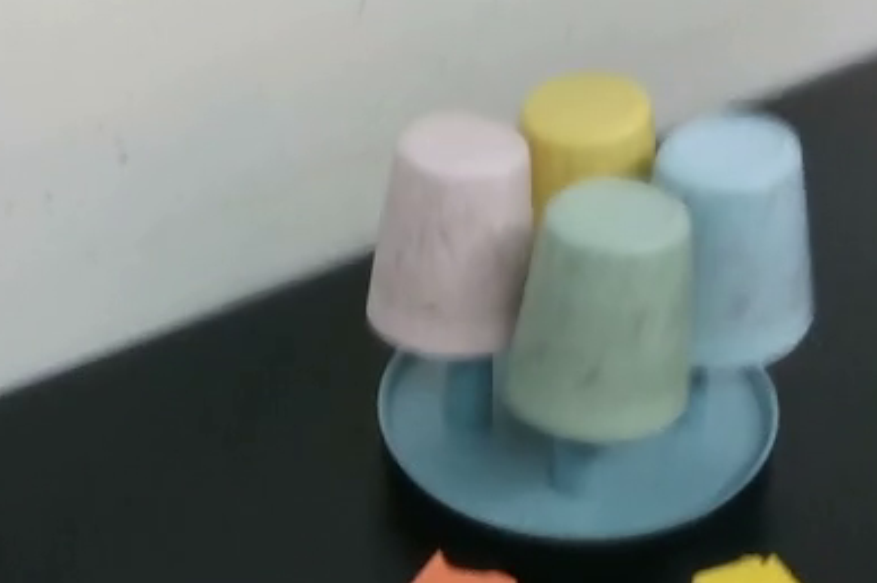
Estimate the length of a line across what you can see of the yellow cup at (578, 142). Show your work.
Actual span ≈ 5.7 cm
Opposite edges: (529, 150), (651, 131)
Span in pixels = √((651 − 529)² + (150 − 131)²) = 123 px
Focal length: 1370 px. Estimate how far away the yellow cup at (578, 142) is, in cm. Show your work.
Depth = focal length × actual span ÷ span in pixels = 1370 × 5.7 ÷ 123 = 63.5 cm
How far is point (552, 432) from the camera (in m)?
0.595
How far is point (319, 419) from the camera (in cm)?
69.3
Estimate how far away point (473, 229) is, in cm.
60.0
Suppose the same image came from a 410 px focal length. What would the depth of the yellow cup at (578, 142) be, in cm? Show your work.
Depth = focal length × actual span ÷ span in pixels = 410 × 5.7 ÷ 123 = 19.0 cm
